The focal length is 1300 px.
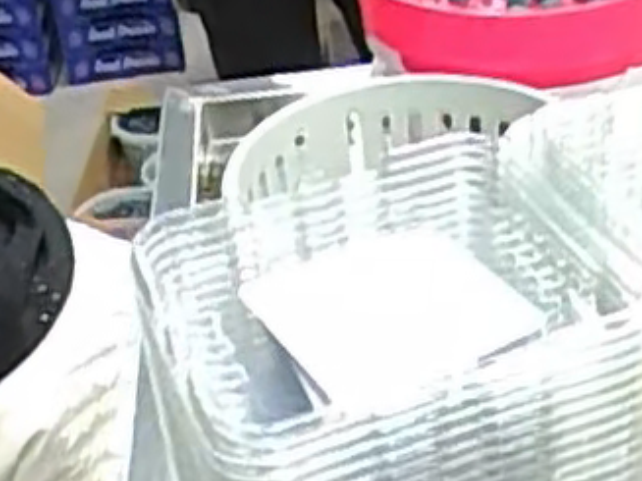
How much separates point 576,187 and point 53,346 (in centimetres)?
75.6

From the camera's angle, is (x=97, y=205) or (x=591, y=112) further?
(x=97, y=205)

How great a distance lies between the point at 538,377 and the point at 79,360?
2.603 feet

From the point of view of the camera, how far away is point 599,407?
349mm

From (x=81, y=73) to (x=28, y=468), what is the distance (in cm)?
172.9

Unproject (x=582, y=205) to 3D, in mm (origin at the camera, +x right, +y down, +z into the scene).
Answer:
(80, -11, 397)

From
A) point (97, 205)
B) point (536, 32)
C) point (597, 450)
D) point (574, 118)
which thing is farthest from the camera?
point (97, 205)

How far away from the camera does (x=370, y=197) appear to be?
42.6 centimetres

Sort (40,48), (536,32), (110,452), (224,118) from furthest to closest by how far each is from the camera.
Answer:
(40,48), (110,452), (224,118), (536,32)

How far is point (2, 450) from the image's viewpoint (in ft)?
3.414

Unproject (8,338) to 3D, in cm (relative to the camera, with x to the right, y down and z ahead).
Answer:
(-24.7, 7.7, 103.7)

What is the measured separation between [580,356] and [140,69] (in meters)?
2.336

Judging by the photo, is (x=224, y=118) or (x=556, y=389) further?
(x=224, y=118)

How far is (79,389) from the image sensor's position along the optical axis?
1.083 m

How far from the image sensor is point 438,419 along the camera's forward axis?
1.066 feet

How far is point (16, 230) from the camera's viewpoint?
3.574 feet

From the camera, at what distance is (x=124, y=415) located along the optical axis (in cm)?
106.5

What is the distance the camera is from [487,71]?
0.697 metres

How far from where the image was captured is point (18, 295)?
1.056 metres

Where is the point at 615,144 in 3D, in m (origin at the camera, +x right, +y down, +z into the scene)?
(0.103, -0.034, 0.452)

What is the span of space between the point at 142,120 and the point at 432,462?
1.907 metres

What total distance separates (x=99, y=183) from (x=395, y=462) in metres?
2.104

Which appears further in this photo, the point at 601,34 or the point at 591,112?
the point at 601,34
